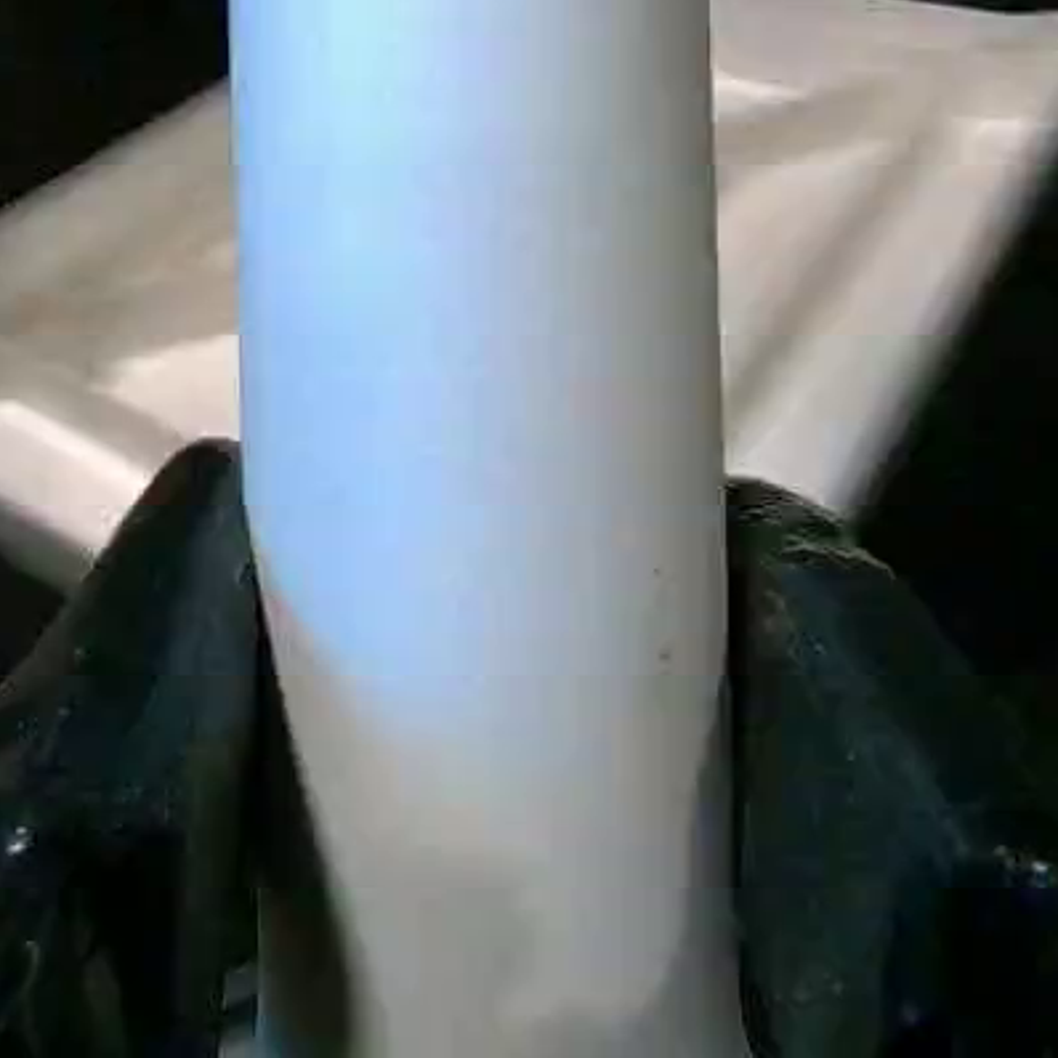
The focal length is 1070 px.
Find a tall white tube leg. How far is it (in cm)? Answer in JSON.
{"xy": [471, 86], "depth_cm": 7.9}
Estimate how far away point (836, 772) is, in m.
0.072
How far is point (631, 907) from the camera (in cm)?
8.2
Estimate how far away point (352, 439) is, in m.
0.082
